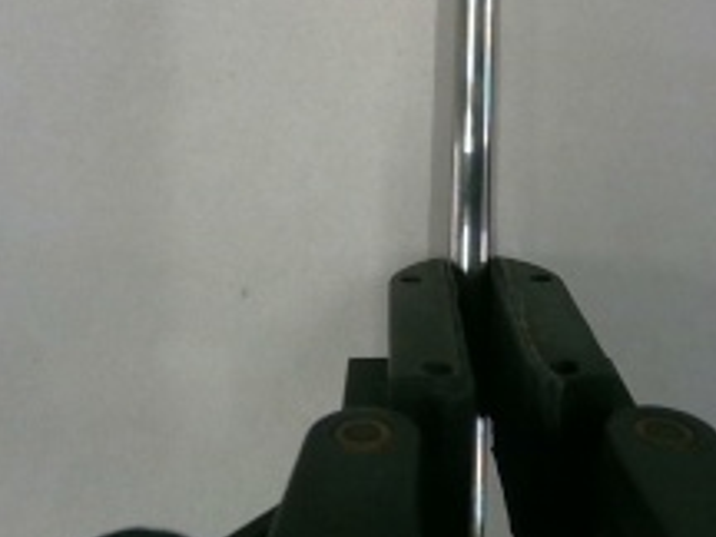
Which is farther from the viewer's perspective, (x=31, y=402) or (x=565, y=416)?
(x=31, y=402)

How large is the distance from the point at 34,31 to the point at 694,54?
9.4 centimetres

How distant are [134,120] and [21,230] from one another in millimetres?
23

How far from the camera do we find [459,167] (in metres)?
0.10

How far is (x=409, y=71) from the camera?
10.2 cm

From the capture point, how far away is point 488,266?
10.2 cm

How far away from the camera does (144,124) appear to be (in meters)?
0.10

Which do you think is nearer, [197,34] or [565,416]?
[565,416]

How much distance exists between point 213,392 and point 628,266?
0.213ft

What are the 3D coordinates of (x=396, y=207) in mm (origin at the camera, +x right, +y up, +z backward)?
(6, 9, -105)

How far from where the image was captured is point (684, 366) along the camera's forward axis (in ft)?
0.35

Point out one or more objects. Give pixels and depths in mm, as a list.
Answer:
- chopstick (472,120): 103 mm

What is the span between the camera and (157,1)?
10.3 cm

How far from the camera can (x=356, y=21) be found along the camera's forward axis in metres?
0.10

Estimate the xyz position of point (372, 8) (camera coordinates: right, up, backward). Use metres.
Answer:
(0.002, 0.037, -0.101)

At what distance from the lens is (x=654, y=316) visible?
4.14 inches

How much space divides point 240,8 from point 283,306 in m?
0.04
